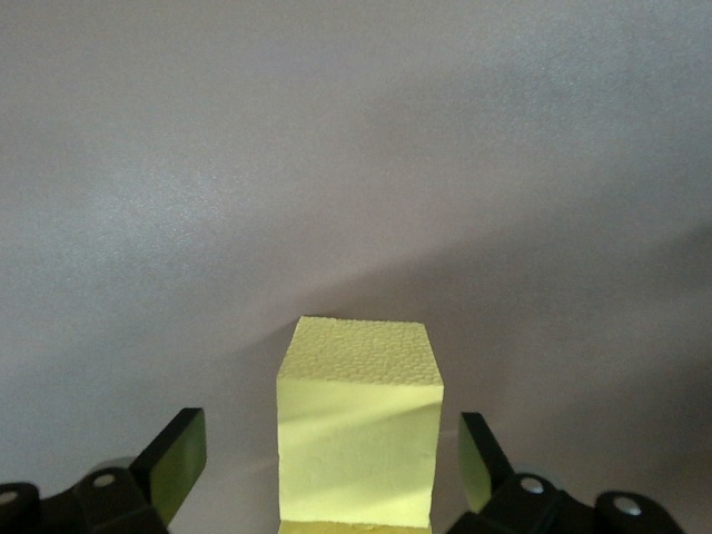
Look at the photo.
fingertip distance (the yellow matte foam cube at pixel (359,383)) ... 1 inch
